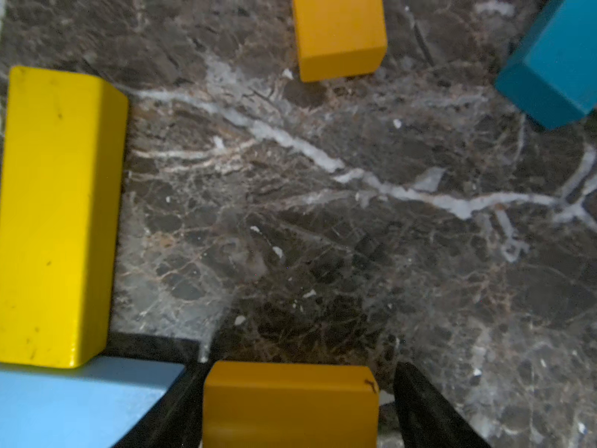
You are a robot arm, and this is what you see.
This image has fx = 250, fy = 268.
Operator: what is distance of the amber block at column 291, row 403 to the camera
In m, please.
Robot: 0.080 m
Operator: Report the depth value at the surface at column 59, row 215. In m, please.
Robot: 0.083 m
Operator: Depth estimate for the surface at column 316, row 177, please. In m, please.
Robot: 0.099 m
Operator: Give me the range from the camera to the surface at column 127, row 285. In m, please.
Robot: 0.098 m
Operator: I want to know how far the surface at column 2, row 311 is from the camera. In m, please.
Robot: 0.083 m
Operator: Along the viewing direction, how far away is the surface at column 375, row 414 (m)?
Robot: 0.080 m
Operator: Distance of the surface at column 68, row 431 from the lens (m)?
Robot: 0.084 m
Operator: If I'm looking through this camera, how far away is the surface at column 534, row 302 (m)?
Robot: 0.101 m
